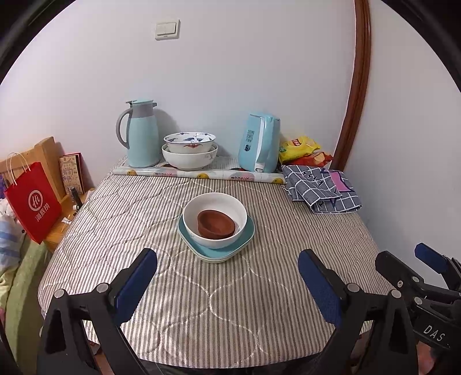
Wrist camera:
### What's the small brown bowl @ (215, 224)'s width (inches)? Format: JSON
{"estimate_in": 2.9}

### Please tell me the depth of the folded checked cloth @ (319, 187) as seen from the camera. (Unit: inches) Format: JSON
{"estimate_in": 20.3}

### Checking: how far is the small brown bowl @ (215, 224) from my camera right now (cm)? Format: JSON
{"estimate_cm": 33.8}

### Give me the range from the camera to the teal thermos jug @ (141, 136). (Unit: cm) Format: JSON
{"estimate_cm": 51.6}

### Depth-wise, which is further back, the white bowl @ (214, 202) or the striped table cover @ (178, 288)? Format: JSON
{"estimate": "white bowl"}

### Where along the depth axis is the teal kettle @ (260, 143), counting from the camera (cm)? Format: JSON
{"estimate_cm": 53.1}

